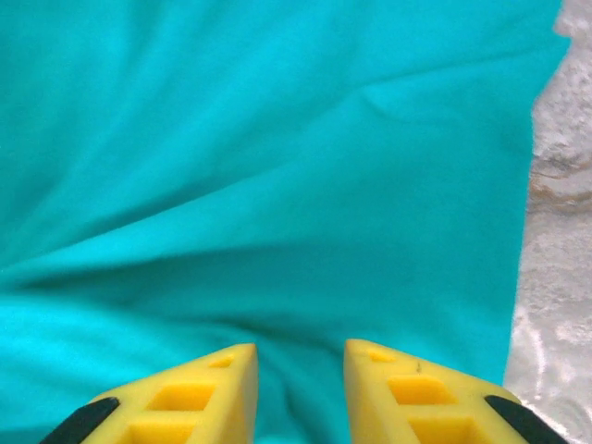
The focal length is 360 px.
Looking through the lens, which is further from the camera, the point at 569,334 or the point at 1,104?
the point at 1,104

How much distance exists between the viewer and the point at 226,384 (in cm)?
6.9

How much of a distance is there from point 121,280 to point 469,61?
20.6cm

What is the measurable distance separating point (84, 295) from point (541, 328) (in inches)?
8.66

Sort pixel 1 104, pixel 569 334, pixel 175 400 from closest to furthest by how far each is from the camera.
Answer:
1. pixel 175 400
2. pixel 569 334
3. pixel 1 104

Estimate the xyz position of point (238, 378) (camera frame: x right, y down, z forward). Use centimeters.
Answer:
(-1.2, 3.1, 7.1)

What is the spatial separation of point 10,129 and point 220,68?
134 mm

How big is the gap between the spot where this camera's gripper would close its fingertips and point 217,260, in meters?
0.094

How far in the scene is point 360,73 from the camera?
0.623ft

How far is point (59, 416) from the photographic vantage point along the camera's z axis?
16.7 centimetres

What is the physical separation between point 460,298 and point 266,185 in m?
0.107

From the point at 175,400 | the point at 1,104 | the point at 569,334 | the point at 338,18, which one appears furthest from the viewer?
the point at 1,104

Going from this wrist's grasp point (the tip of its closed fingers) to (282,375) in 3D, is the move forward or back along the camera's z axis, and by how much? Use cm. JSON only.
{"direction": "forward", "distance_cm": 7.4}

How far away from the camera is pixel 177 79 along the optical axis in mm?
200

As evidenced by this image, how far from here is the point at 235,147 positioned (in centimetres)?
19.2

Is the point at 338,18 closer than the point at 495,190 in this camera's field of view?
No

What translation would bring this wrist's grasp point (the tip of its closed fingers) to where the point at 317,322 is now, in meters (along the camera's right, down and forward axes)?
(0.009, 0.013, 0.080)

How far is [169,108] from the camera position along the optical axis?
0.199 m

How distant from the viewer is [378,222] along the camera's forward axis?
0.178 m

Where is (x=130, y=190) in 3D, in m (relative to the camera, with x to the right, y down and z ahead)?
(-0.088, -0.017, 0.190)

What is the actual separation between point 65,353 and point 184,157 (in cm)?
11.0

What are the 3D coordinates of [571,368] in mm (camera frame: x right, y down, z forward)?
(124, 66, 161)

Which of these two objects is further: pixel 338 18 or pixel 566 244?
pixel 338 18

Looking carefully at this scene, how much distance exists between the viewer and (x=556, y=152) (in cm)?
17.2

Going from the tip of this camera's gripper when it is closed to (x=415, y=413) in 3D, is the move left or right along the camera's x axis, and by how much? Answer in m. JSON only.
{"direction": "right", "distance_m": 0.018}

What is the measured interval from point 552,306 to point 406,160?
95 millimetres

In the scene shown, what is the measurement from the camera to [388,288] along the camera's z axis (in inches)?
6.87
